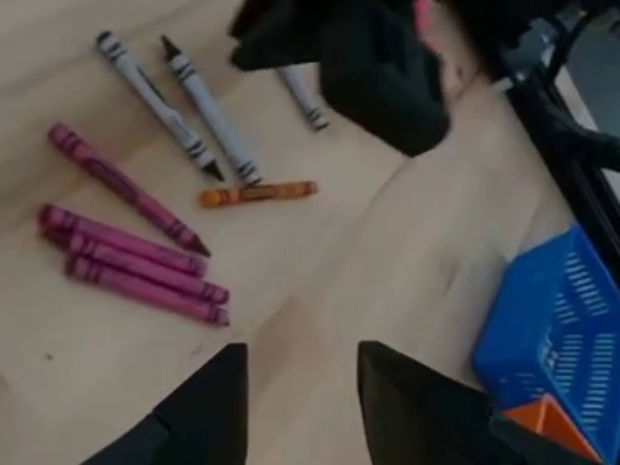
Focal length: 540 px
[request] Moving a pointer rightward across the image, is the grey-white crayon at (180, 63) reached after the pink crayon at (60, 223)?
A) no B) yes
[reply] B) yes
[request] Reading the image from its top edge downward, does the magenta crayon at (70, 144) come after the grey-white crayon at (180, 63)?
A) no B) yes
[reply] B) yes
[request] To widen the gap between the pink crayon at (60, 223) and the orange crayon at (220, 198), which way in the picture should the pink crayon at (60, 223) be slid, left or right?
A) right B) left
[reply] B) left
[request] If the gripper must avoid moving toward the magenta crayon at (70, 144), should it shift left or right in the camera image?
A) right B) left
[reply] A) right
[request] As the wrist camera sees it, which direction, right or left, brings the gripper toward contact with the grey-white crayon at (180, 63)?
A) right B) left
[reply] B) left
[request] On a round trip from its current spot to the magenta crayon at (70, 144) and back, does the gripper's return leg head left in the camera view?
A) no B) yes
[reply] A) no
